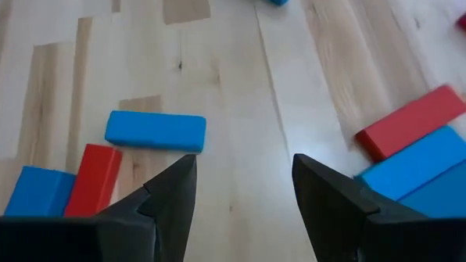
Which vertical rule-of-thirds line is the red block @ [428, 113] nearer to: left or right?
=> right
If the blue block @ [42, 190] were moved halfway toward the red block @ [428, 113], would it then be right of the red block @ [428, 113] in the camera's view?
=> no
